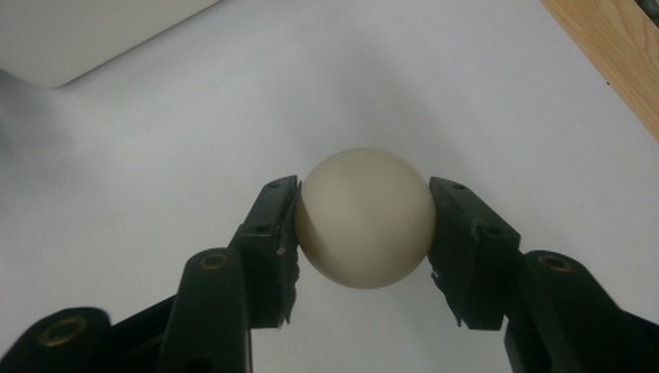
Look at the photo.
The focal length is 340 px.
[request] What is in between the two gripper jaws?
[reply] A cream-coloured ball is in between the two jaws.
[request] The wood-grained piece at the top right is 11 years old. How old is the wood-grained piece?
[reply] 11 years
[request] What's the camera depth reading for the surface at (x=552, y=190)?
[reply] 25.6 centimetres.
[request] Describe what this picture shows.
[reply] A dark two-jaw gripper holds a smooth cream ball above a white surface, with a pale rounded-corner object at the top left and a wood-grained piece at the top right.
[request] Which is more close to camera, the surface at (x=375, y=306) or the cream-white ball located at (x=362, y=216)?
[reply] The cream-white ball located at (x=362, y=216).
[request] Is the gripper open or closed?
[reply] Closed around an object
